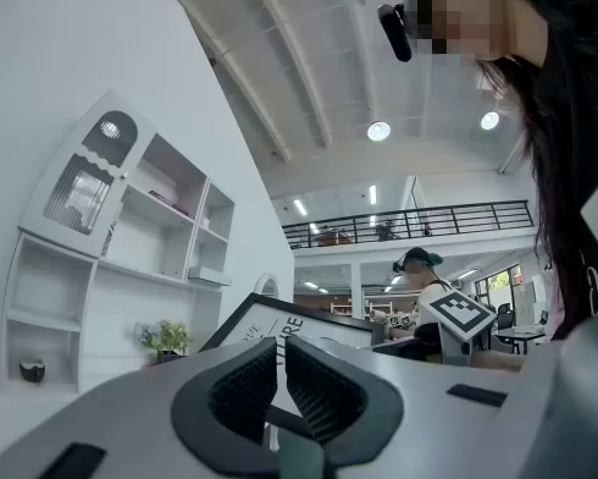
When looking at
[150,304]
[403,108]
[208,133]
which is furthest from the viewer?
[403,108]

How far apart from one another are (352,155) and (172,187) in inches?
229.03

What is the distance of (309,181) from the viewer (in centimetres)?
580.0

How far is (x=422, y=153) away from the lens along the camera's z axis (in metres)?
5.100

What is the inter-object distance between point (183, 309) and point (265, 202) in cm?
166.6

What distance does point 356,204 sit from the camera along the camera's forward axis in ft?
21.504

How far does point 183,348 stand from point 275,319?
99.1 centimetres

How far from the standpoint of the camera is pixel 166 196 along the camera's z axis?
967 millimetres

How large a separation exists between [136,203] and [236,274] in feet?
3.407

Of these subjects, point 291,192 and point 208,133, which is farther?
point 291,192

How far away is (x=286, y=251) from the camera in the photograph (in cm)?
280.8

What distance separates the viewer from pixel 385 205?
6.562m

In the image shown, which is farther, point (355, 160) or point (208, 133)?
point (355, 160)

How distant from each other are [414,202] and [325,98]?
4.253 metres

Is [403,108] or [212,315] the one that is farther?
[403,108]

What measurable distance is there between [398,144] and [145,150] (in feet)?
21.812

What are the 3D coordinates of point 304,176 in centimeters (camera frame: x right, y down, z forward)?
(20.0, -205.3, 590.3)

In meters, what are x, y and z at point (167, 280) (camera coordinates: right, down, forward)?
(-0.613, 0.189, 0.724)

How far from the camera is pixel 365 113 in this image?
4.648 m

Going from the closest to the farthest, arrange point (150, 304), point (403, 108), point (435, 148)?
point (150, 304) < point (403, 108) < point (435, 148)

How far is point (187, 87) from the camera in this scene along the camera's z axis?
1129 millimetres

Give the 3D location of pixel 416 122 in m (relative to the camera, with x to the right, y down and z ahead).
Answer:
(3.578, -3.485, 4.664)

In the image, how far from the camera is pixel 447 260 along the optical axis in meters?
4.125
